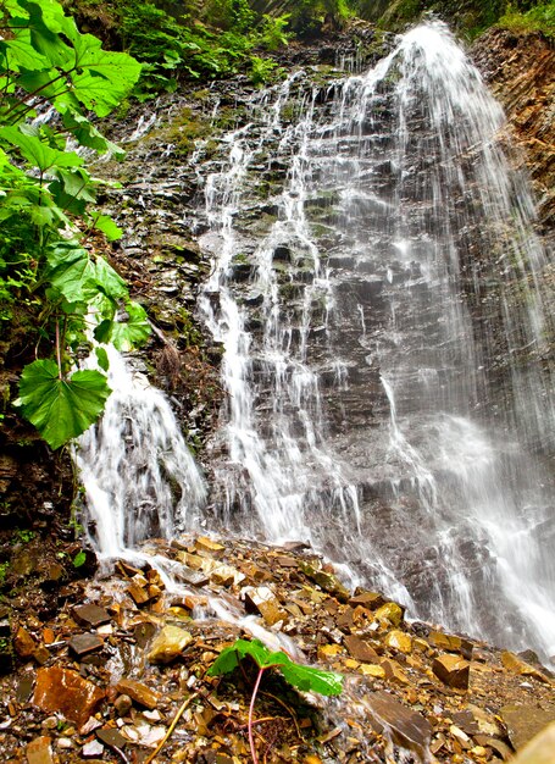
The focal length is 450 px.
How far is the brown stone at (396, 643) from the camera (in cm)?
372.9
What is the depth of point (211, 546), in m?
4.426
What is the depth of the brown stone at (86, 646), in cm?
234.0
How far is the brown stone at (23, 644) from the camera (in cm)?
221.3
